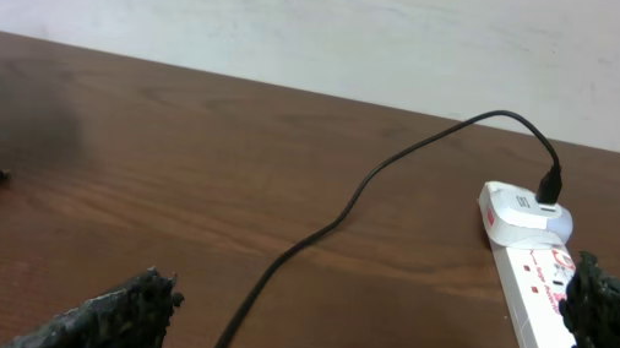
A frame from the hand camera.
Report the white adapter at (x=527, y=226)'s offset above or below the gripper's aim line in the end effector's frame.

113 mm down.

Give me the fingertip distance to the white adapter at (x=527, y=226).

Approximately 272 mm.

